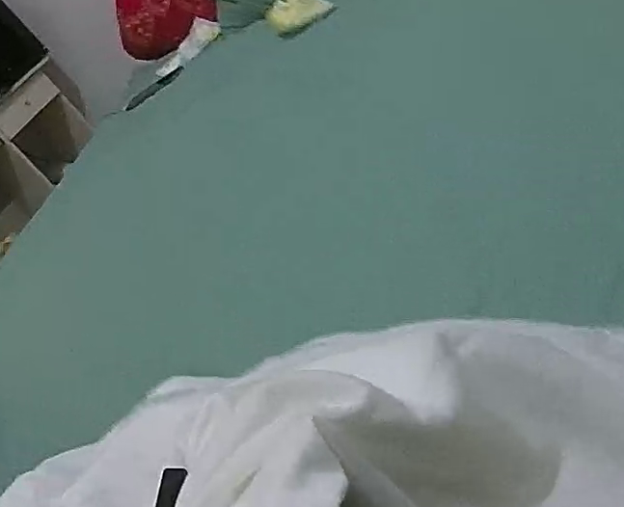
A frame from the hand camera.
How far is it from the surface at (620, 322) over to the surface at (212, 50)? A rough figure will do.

About 118 centimeters apart.

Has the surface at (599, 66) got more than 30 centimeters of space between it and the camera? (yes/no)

Yes

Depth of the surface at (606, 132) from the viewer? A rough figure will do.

32 centimeters.

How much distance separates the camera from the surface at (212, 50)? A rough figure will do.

About 125 centimeters.

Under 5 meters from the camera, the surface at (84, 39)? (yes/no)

Yes

